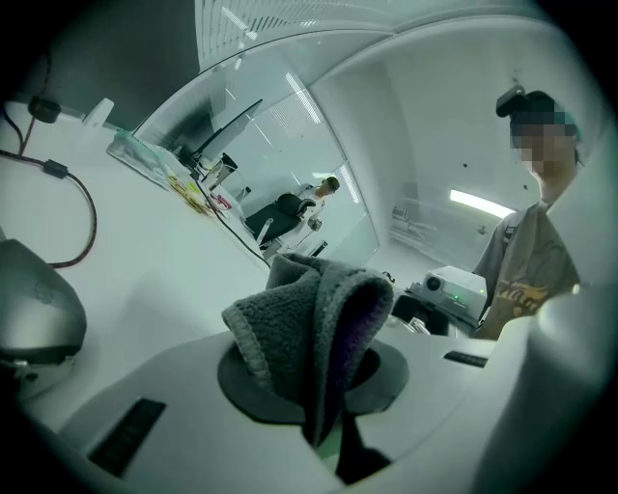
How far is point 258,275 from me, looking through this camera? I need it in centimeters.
36.5 centimeters
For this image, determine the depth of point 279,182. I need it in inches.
68.2 inches
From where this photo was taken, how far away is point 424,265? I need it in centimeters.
296.7 centimeters
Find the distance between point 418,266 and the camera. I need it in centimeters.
300.4 centimeters
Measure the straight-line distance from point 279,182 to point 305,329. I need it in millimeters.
1898 millimeters
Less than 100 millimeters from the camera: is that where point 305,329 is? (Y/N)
Y
